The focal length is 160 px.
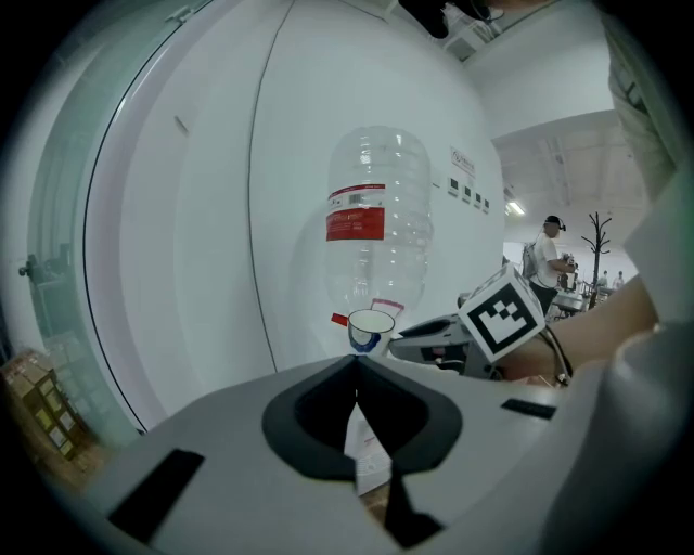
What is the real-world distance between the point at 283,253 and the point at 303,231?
9.0 centimetres

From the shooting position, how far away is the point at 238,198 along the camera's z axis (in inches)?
15.72

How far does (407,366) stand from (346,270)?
9.46 inches

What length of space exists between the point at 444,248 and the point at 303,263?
0.669 metres

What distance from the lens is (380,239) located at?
272 millimetres

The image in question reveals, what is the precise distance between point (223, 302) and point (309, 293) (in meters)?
0.273

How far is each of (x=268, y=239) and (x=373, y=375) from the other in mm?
478

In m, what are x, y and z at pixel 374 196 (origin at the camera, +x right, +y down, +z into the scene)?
(0.044, -0.138, 0.263)

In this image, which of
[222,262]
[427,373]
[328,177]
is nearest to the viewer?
[427,373]

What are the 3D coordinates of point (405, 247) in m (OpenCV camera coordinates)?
(0.101, -0.053, 0.286)

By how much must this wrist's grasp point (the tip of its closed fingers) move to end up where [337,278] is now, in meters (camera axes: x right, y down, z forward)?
(-0.032, -0.051, 0.227)

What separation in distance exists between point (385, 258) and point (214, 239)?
0.475 metres

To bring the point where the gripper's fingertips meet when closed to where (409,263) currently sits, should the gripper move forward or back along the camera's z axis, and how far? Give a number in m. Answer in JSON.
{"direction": "forward", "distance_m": 0.188}

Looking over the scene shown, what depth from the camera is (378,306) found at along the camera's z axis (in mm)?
310

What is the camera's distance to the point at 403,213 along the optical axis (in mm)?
272

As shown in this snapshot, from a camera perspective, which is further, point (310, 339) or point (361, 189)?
point (310, 339)

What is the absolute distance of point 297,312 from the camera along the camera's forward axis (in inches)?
20.46

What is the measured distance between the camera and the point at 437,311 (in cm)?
79.2

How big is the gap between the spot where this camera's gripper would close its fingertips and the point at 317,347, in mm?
513

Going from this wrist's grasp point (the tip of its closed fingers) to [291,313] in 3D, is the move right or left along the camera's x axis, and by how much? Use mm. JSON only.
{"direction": "left", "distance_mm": 198}

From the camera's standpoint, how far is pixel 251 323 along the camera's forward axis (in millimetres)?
466

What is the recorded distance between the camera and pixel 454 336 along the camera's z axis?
172mm

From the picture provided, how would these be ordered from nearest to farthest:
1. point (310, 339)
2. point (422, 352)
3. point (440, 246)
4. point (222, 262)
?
point (422, 352) → point (222, 262) → point (310, 339) → point (440, 246)

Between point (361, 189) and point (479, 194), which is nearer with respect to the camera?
point (361, 189)

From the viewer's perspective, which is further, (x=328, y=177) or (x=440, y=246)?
(x=440, y=246)

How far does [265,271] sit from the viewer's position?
463mm

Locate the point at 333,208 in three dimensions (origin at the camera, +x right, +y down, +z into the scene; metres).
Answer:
(-0.032, -0.137, 0.312)
